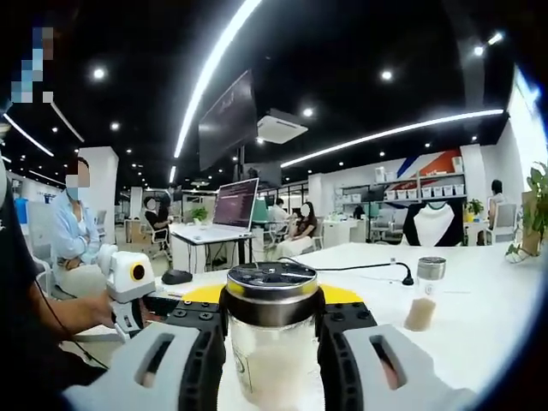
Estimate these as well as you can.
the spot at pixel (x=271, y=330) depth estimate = 7.2 centimetres
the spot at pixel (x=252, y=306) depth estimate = 7.3 centimetres
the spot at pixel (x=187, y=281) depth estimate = 32.3 centimetres
